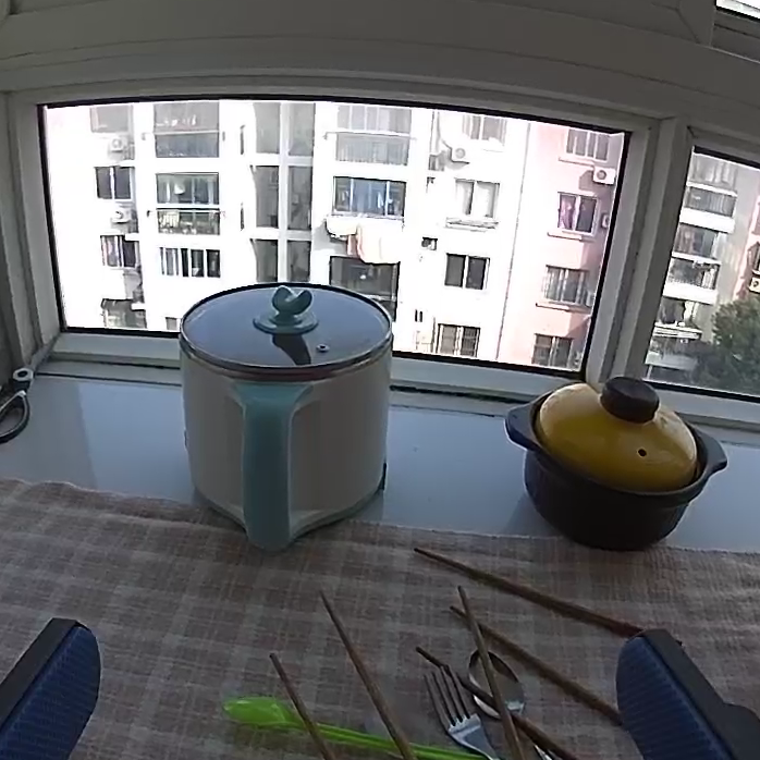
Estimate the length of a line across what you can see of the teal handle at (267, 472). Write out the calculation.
Real size ≈ 12.1 cm
Opposite edges: (265, 550), (271, 382)
Apparent size = √((271 − 265)² + (550 − 382)²) = 168 px
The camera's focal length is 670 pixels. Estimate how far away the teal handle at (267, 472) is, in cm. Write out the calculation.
Distance = focal length × real size / apparent size = 670 × 12.1 / 168 = 48.3 cm
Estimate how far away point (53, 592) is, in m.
0.46
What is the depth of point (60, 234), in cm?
71.7
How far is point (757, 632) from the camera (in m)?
0.45
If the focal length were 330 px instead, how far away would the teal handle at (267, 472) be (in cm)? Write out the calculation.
Distance = focal length × real size / apparent size = 330 × 12.1 / 168 = 23.8 cm
